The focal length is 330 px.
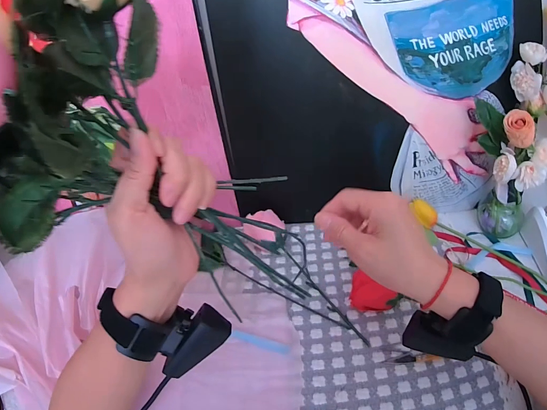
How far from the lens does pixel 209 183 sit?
0.213 m

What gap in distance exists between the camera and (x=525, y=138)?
28.7 cm

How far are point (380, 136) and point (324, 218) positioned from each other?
0.607 ft

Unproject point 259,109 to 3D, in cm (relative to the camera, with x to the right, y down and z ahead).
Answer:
(-1.7, -11.9, 39.3)

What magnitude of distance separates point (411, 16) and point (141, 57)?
0.314 meters

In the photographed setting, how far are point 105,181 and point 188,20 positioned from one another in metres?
0.259

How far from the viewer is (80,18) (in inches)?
5.42

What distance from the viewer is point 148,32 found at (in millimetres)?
150

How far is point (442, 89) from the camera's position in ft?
1.161

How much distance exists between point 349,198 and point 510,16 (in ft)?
1.126

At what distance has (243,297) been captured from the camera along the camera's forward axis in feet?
1.257

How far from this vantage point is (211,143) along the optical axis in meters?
0.418

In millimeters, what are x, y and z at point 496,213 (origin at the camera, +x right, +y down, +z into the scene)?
(316, 18, 386)

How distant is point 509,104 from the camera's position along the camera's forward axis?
33.4cm

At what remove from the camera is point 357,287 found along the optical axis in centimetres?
32.5

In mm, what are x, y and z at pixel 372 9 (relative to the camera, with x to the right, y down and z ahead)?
(117, -219, 312)

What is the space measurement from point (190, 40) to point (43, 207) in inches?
11.04

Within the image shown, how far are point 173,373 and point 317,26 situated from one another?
1.261 feet

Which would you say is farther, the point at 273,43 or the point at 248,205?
the point at 248,205
